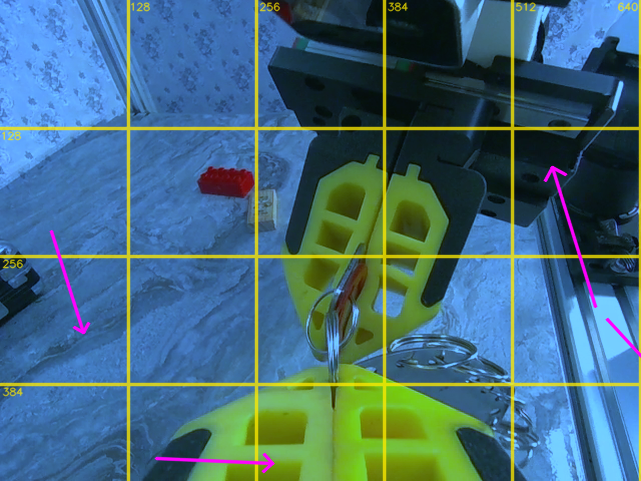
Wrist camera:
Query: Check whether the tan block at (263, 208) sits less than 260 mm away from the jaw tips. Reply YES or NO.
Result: NO
